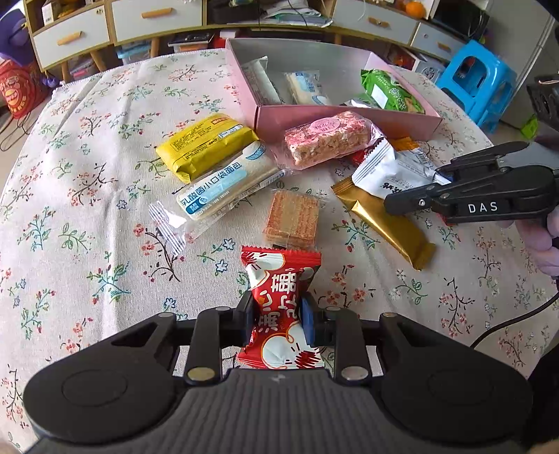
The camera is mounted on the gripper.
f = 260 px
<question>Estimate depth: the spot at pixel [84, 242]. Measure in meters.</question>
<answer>0.135 meters</answer>
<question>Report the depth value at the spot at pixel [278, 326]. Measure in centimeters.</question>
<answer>11.7 centimeters</answer>
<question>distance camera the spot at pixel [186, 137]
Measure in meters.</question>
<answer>0.165 meters</answer>
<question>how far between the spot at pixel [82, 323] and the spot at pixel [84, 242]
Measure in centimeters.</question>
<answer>5.3 centimeters</answer>
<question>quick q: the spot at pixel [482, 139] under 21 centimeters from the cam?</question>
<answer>no</answer>
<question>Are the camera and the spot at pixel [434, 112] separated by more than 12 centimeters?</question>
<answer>yes</answer>
